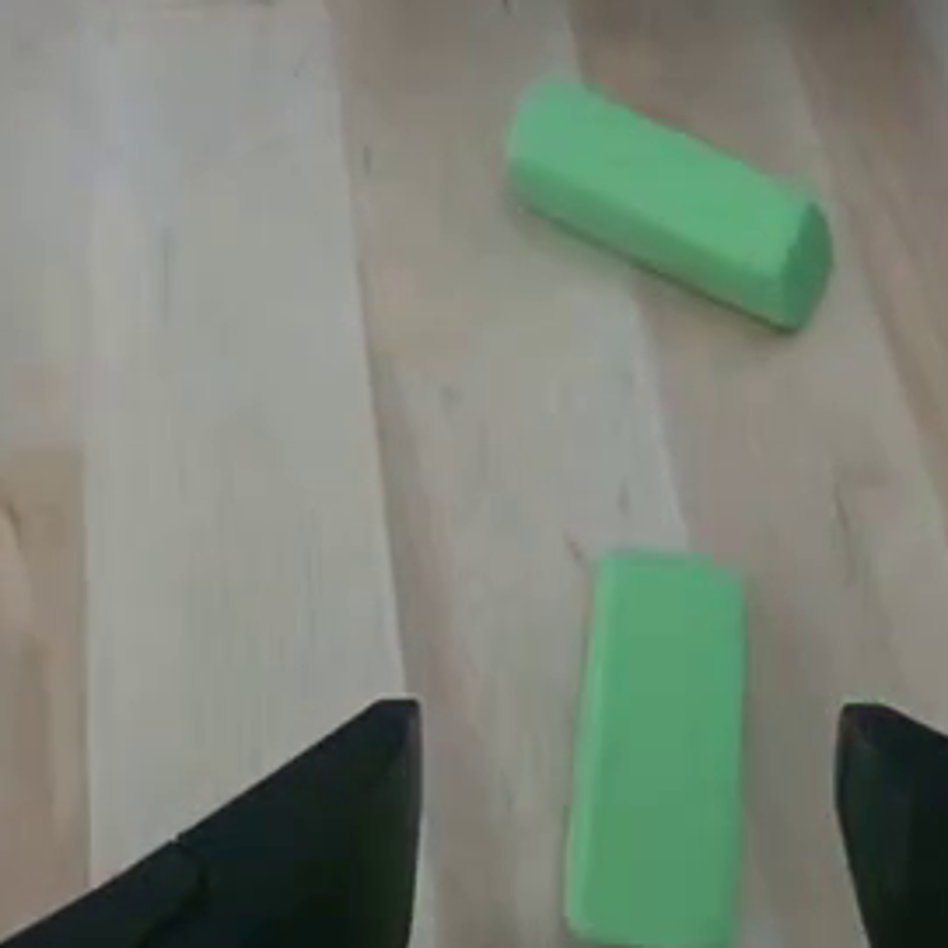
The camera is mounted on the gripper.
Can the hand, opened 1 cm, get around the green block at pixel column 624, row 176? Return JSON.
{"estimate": false}
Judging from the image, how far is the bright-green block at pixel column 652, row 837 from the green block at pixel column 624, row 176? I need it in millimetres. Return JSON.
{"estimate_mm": 109}
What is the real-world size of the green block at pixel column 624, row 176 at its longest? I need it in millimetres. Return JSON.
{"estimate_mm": 61}
